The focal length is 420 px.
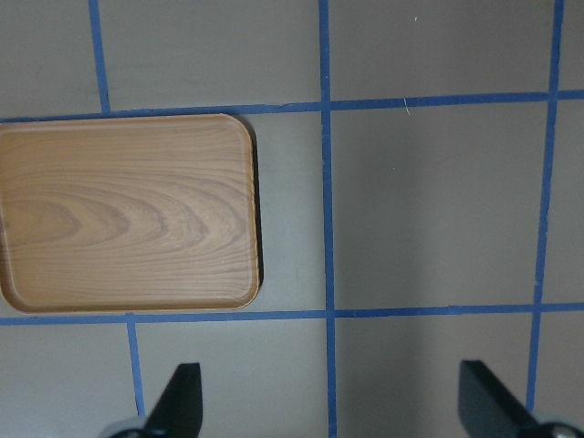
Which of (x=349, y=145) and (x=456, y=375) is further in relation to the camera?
(x=456, y=375)

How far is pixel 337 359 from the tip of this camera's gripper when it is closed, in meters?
0.375

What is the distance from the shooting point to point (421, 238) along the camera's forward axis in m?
0.484

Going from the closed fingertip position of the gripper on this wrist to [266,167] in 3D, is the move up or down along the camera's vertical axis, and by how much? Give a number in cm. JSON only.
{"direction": "up", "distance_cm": 11.6}

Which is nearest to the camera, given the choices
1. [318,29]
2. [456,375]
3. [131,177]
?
[318,29]

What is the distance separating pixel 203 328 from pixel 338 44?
361mm

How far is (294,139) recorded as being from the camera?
0.468 metres

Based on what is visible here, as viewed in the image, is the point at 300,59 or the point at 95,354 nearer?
the point at 300,59

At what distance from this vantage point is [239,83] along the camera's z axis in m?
0.458

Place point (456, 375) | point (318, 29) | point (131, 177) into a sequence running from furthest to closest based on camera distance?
point (456, 375), point (131, 177), point (318, 29)

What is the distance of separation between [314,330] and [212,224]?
17.7 cm

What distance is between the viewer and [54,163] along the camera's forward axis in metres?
0.480

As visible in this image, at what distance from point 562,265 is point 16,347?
2.189ft

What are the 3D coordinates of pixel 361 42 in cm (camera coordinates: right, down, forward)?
(7.0, -18.6, 44.7)

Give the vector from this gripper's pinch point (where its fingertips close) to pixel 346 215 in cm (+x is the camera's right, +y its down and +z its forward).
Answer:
(4.6, -6.1, 32.1)

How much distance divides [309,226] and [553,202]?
274 mm

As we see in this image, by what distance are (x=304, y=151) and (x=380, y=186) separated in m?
0.094

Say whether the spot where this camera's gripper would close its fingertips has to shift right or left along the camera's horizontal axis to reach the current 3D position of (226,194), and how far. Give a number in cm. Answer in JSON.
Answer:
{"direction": "left", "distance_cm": 9.0}

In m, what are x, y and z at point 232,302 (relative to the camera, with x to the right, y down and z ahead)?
(-0.076, 0.100, 0.503)

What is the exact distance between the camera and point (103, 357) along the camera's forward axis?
1.723ft

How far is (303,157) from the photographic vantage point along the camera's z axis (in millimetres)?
471

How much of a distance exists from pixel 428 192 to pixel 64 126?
0.415 metres

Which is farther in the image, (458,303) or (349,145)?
(458,303)

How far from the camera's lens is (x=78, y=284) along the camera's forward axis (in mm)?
507

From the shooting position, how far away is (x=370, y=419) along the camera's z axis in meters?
0.530

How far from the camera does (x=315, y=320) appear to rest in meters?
0.507

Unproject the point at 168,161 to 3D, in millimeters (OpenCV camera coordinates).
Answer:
(-144, -64, 475)
